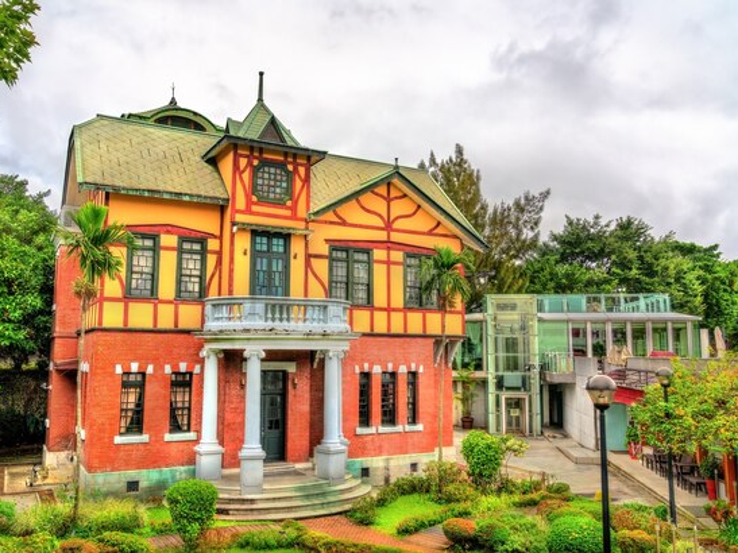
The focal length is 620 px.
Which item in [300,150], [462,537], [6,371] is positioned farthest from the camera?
[6,371]

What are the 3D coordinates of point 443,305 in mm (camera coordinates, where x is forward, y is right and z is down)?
(21319, 2543, 996)

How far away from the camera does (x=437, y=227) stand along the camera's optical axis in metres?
24.5

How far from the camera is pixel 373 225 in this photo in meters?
23.2

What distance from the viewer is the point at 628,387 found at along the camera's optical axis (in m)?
23.4

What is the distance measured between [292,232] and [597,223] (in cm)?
3711

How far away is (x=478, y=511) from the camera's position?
1744cm

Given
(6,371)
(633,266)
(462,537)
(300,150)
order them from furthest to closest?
(633,266) → (6,371) → (300,150) → (462,537)

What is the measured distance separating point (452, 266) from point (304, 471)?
837 cm

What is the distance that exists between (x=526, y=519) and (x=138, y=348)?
1202 cm

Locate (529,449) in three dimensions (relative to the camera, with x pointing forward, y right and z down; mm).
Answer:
(29608, 7620, 8243)

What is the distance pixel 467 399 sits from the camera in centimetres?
3578

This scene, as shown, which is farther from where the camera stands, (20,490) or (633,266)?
(633,266)

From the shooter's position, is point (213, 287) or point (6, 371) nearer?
point (213, 287)

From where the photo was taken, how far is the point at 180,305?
1951cm

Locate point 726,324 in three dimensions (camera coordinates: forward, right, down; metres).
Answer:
(46.27, 26.26, 3.52)

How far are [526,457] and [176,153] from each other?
1948 cm

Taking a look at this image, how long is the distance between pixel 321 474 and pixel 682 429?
10314 millimetres

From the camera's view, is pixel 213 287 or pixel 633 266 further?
pixel 633 266

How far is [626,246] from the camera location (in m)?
48.4

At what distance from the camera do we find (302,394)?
21013mm

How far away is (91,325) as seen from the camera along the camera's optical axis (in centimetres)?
1912

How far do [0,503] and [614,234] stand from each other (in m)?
46.3
